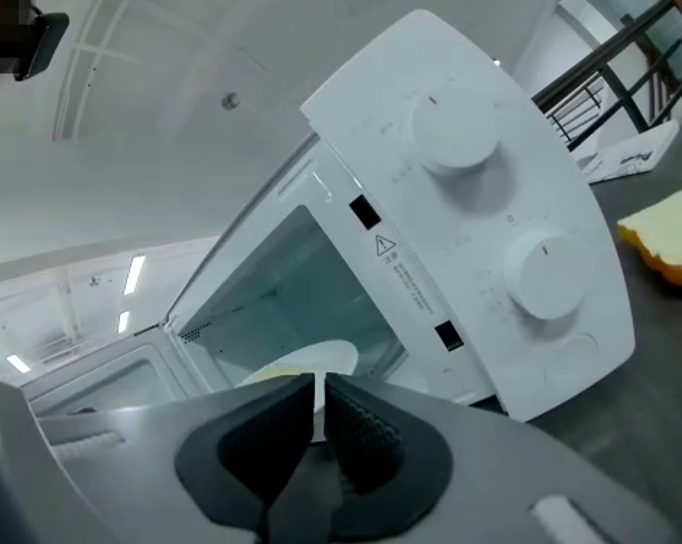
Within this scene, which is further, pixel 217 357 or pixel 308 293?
pixel 308 293

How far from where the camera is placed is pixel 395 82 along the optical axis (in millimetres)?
87

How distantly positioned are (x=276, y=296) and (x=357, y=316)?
0.191 meters

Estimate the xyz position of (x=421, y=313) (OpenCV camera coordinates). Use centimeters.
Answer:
(5.4, 2.8, 14.3)

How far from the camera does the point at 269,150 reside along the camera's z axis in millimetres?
3228

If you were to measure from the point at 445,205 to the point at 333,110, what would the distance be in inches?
3.03

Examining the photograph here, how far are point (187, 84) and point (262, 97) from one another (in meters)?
1.016

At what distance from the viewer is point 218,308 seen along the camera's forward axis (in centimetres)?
30.9

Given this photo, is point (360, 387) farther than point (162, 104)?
No

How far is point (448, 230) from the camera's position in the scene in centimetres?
9.7

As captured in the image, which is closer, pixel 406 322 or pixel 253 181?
pixel 406 322

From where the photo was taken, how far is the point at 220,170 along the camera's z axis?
248.3 centimetres

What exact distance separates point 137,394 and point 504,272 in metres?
0.382

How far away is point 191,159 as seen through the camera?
2154mm

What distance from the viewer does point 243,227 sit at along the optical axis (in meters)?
0.176

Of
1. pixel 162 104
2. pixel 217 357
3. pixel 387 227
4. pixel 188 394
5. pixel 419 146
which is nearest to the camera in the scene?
pixel 419 146

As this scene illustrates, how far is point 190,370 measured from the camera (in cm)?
25.5

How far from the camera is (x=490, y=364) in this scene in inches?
4.08

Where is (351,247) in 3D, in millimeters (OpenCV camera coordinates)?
(8, -17, 149)

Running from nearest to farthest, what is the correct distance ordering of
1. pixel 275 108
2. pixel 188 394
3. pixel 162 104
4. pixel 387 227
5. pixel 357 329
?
pixel 387 227
pixel 188 394
pixel 357 329
pixel 162 104
pixel 275 108

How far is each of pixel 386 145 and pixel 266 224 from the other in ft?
0.368

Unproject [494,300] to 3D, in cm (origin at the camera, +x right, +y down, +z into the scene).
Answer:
(7.6, 1.4, 9.7)

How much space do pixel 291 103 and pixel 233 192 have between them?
161.2 centimetres
